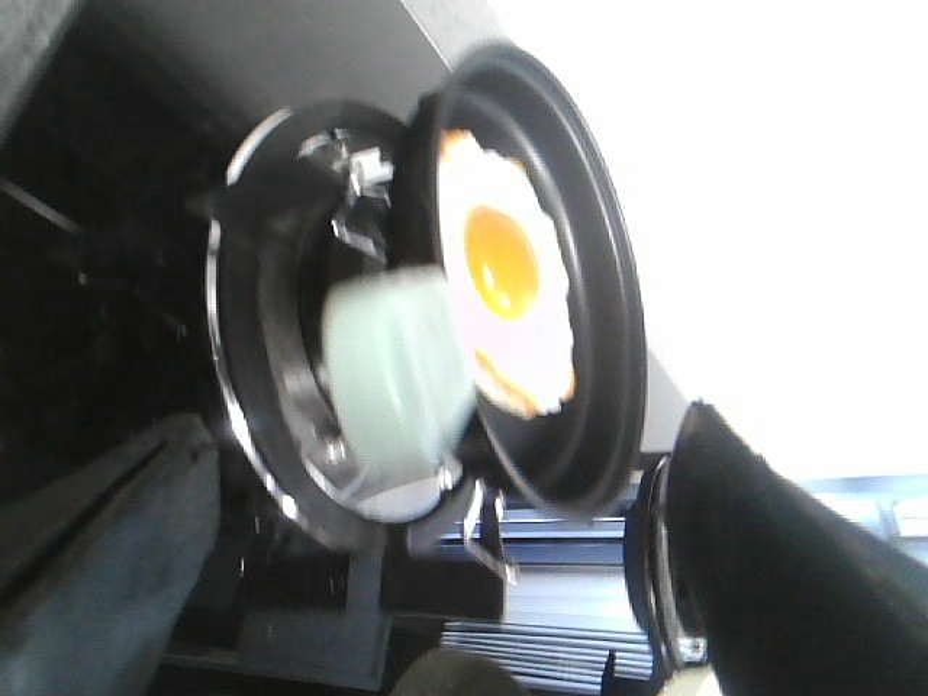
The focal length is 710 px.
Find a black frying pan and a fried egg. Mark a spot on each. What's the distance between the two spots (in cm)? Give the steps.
Black frying pan: pixel (569, 460), depth ~ 27.4 cm
Fried egg: pixel (500, 253), depth ~ 24.4 cm
Difference across the image ~ 8.2 cm
Depth difference = 27.4 - 24.4 = 3.0 cm
Distance = sqrt(difference across the image**2 + depth difference**2) = sqrt(8.2**2 + 3.0**2) = 8.7 cm
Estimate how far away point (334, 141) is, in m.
0.269
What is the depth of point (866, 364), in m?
0.823
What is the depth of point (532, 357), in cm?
25.6
